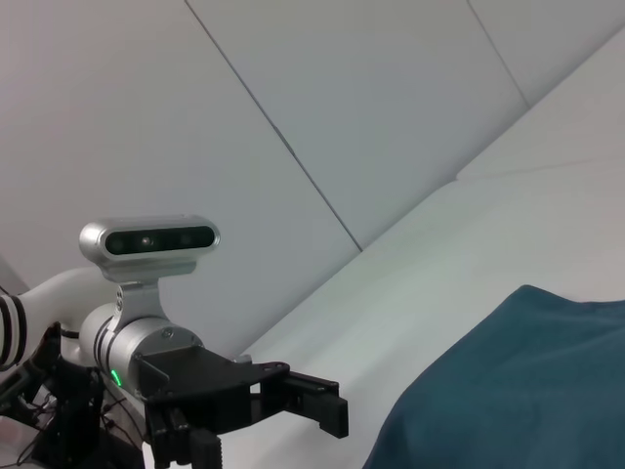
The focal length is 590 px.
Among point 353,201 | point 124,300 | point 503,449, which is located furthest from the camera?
point 353,201

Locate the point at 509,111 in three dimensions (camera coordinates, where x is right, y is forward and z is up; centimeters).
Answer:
(33.4, 103.8, 22.0)

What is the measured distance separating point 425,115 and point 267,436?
0.614 meters

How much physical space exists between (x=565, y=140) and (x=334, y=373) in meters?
0.432

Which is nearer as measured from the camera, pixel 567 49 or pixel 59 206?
pixel 59 206

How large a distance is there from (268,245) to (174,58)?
0.310 m

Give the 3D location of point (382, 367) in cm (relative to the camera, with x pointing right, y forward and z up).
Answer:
(6.2, 56.4, -12.4)

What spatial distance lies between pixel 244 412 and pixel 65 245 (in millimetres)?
570

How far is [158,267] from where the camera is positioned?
454 millimetres

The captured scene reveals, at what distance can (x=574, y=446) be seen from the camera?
321 mm

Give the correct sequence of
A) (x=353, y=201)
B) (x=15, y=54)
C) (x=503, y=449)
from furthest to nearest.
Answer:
(x=353, y=201) → (x=15, y=54) → (x=503, y=449)

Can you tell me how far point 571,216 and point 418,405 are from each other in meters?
0.260

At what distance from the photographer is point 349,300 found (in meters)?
0.801

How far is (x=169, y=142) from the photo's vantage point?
872 millimetres

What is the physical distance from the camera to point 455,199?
0.870 meters

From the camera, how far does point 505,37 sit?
3.355 feet

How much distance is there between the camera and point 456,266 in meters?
0.658

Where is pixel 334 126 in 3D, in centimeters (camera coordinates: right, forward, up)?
(2.7, 95.2, 17.9)

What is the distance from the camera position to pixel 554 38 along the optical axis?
3.447 ft

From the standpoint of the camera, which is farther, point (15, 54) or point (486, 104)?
point (486, 104)

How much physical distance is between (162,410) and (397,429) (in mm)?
181

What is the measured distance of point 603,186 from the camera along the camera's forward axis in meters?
0.591

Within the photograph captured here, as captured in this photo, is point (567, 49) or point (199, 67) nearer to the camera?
point (199, 67)
